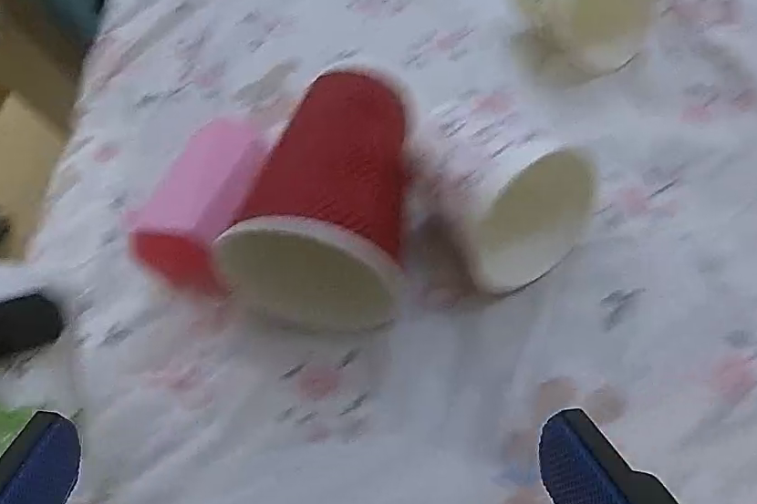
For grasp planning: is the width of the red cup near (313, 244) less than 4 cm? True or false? false
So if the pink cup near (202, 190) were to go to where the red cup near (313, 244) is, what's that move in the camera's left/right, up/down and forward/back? right: 5.9 cm, down: 3.0 cm, back: 7.1 cm
